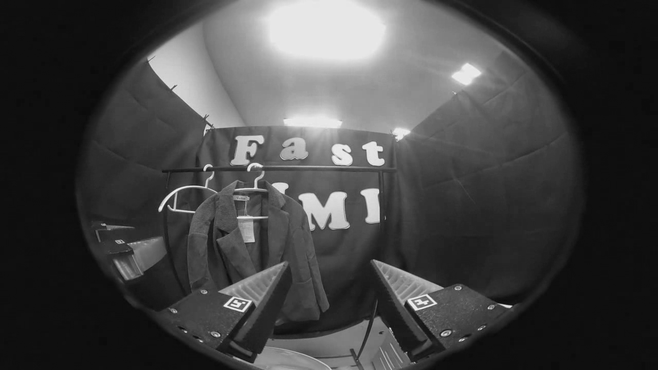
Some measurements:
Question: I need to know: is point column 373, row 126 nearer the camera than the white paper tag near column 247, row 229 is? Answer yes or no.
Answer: No

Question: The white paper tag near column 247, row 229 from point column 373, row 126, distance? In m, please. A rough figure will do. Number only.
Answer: 3.3

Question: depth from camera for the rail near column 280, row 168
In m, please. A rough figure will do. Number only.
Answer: 0.5

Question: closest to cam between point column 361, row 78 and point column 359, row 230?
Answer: point column 359, row 230

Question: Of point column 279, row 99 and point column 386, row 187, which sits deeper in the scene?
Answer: point column 279, row 99

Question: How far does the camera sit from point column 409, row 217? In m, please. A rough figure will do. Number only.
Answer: 1.0

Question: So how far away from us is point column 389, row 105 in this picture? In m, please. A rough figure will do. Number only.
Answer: 2.4

